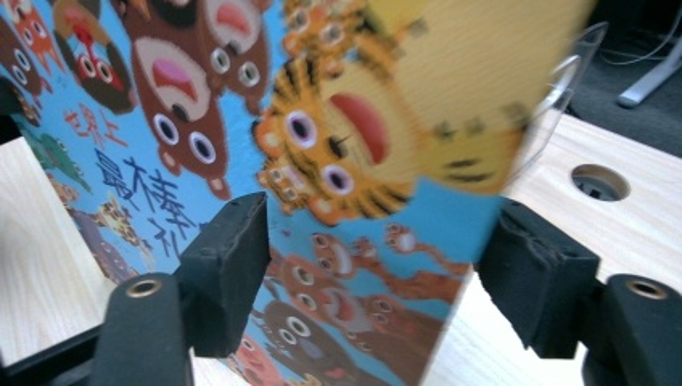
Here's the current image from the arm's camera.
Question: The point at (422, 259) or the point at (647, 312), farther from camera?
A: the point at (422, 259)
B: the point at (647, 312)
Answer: A

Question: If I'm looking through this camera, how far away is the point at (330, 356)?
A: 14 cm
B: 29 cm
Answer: A

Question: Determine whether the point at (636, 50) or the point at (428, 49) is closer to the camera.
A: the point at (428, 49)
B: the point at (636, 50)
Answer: A

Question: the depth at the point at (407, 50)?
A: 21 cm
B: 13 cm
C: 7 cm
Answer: C

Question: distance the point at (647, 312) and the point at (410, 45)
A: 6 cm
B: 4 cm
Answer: A

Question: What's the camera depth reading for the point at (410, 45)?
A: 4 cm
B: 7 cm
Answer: B

